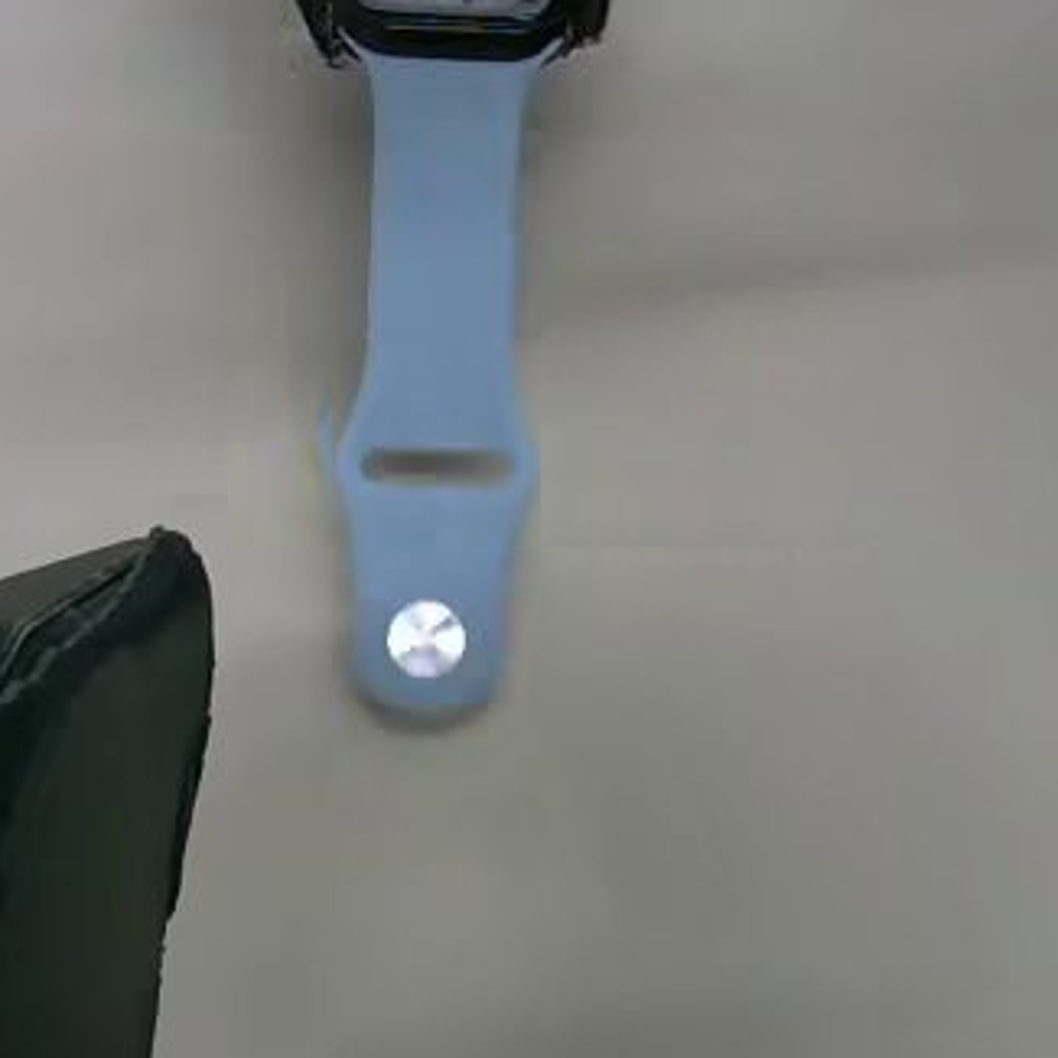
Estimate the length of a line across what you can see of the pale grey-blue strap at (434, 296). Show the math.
True span ≈ 9.9 cm
Opposite edges: (425, 711), (440, 61)
Span in pixels = √((440 − 425)² + (711 − 61)²) = 650 px
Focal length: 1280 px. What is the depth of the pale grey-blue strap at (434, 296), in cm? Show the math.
Distance from the camera = focal length × true span ÷ span in pixels = 1280 × 9.9 ÷ 650 = 19.5 cm
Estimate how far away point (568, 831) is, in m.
0.163
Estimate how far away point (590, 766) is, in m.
0.168
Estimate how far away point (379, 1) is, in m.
0.187
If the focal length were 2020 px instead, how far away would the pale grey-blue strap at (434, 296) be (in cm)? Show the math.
Distance from the camera = focal length × true span ÷ span in pixels = 2020 × 9.9 ÷ 650 = 30.8 cm
